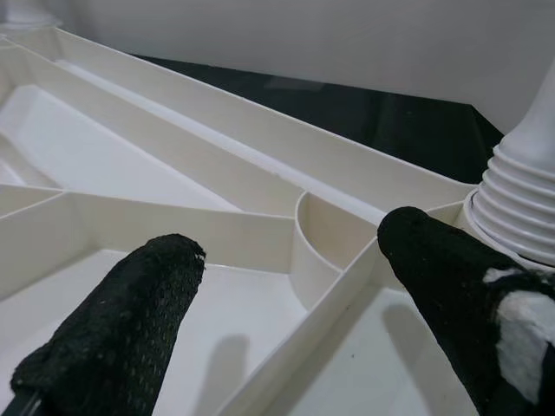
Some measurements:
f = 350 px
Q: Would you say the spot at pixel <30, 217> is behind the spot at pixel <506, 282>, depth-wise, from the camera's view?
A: yep
